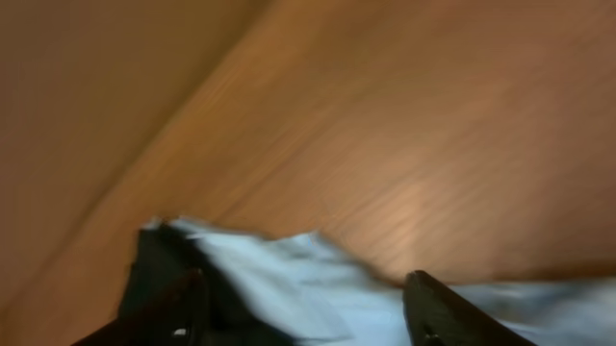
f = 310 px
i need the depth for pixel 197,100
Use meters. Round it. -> 0.40 m
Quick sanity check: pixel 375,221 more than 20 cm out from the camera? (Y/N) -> Y
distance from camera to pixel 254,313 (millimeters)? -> 306 mm
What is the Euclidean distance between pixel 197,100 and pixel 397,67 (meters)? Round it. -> 0.25 m
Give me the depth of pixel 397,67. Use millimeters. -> 278 mm
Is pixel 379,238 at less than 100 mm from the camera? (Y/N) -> N
